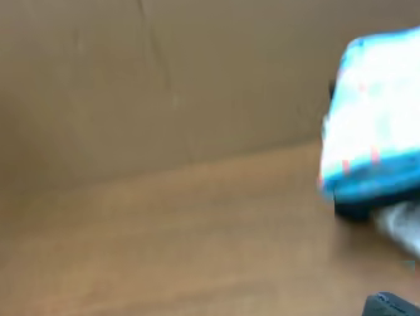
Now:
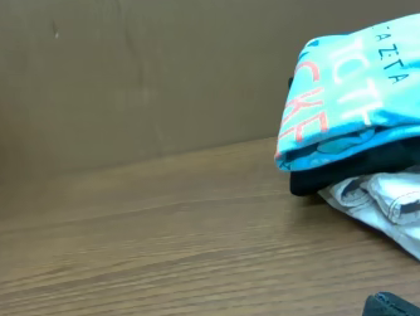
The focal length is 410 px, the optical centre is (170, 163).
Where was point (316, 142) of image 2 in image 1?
[365, 169]
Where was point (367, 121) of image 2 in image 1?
out of view
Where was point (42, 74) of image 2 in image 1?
[67, 85]
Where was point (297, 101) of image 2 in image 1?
[341, 116]
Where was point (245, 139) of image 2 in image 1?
[281, 144]
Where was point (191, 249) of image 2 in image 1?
[228, 277]
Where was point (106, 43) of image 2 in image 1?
[131, 51]
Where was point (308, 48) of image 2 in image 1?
[352, 50]
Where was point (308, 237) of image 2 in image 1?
[356, 266]
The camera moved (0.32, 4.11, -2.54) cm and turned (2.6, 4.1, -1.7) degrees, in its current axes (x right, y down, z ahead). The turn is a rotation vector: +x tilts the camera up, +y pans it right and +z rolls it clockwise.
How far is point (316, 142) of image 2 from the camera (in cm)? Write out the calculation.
In image 1: (365, 169)
Lens distortion: small
Without the rotation = (365, 169) rotated by (-2.6, -4.1, 1.7) degrees = (330, 192)
Parallax in y = 192 - 142 = 50 px
Pixels from centre = 192 - 163 = 29 px
Depth = (focal length * move down - pixels from centre * move ahead) / parallax = (410 * 4.11 - 29 * (-2.54)) / 50 = (1685.1 - (-73.66)) / 50 = 1758.76 / 50 = 35.2 cm
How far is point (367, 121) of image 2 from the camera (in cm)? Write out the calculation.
In image 1: out of view, so can't triangulate
Estimated depth ~ 32.6 cm
